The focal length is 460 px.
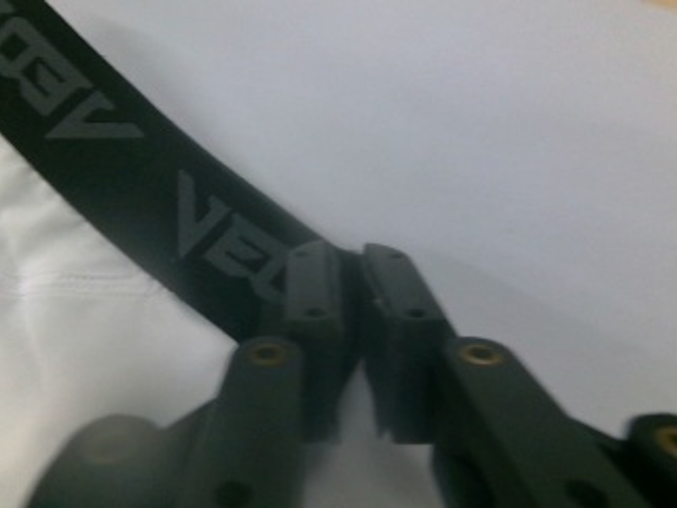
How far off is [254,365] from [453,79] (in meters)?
0.127

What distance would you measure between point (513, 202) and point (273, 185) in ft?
0.227

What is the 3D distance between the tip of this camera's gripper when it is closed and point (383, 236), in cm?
2.5

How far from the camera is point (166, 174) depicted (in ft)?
0.373

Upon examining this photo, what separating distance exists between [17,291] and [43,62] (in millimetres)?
64

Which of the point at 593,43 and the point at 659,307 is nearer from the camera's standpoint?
the point at 659,307

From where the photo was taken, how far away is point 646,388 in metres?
0.111

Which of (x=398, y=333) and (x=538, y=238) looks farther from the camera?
(x=538, y=238)

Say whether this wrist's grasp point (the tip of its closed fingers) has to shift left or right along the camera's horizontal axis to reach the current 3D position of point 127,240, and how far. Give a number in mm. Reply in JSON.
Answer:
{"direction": "left", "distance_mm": 53}

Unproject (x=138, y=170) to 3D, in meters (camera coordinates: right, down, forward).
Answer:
(-0.052, -0.022, 0.115)

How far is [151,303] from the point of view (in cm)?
11.8

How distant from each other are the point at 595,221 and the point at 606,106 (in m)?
0.043

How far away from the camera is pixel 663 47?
0.523 ft

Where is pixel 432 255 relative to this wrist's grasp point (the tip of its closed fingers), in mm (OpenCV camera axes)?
(25, -8, 14)

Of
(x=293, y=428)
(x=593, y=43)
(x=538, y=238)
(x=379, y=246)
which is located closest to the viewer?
(x=293, y=428)

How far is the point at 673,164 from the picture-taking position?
13.8cm

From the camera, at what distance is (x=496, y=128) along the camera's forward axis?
146 mm

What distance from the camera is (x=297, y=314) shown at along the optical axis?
0.076 m

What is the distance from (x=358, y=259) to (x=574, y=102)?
9.4cm

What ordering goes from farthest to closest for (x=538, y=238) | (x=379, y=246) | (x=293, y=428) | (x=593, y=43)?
(x=593, y=43) > (x=538, y=238) > (x=379, y=246) > (x=293, y=428)

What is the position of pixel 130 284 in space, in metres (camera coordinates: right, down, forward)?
(-0.057, 0.008, 0.120)

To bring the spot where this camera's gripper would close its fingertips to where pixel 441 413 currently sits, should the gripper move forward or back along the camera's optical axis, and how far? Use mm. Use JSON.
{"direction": "back", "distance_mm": 40}

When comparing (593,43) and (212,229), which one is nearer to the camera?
(212,229)

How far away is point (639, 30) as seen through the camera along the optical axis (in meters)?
0.163

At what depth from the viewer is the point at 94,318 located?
12.0 centimetres

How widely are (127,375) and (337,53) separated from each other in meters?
0.125

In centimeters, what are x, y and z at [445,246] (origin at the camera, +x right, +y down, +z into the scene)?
(2.9, -0.2, 12.8)
